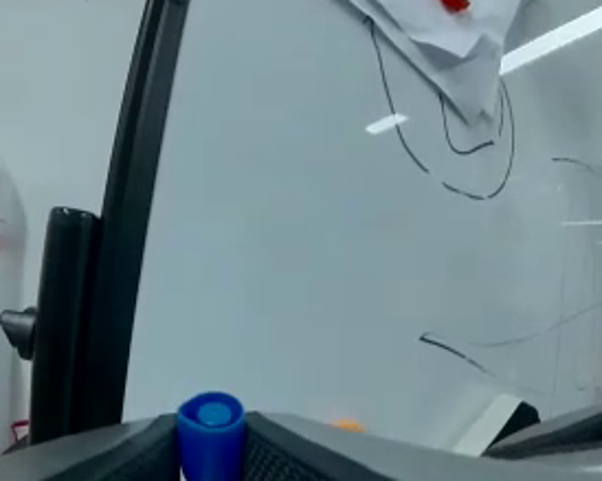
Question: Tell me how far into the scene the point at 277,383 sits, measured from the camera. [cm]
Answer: 15.1 cm

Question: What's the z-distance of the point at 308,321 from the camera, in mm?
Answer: 158 mm

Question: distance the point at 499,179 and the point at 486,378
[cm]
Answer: 13.0 cm

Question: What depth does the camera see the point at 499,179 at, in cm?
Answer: 21.9 cm

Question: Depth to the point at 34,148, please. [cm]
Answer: 83.2 cm

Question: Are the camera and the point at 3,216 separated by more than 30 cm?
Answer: Yes

